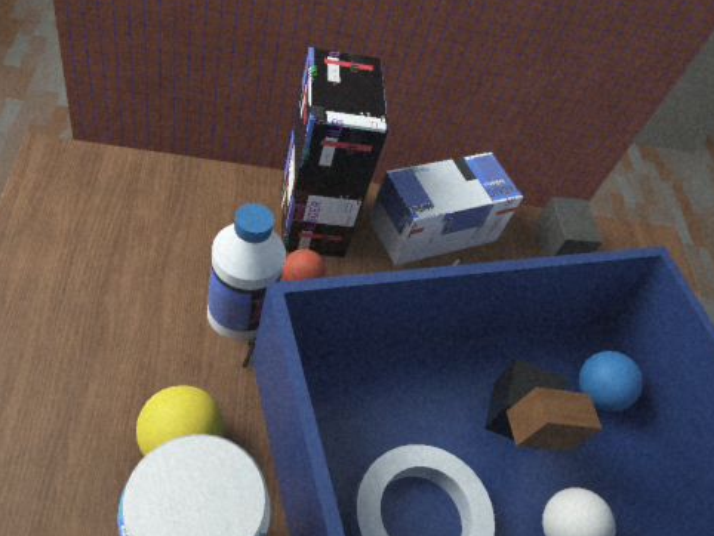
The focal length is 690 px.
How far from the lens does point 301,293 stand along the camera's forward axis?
0.532m

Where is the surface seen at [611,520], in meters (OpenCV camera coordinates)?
(0.201, 0.200, 0.543)

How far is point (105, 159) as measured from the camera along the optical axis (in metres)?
0.721

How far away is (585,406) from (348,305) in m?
0.207

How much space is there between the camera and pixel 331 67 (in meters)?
0.607

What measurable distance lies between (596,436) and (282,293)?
339 mm

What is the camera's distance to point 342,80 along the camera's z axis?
23.63 inches

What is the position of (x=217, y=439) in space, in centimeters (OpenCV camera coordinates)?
(-8.5, 10.4, 41.5)

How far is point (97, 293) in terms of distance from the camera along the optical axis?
0.624 metres

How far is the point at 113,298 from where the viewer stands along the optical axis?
0.625 metres

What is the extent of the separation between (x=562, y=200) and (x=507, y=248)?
7.9 centimetres

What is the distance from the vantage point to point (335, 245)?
0.695m

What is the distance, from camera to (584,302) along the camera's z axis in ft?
2.246

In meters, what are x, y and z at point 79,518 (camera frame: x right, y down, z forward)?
(-0.207, 0.187, 0.508)

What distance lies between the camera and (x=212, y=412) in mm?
520
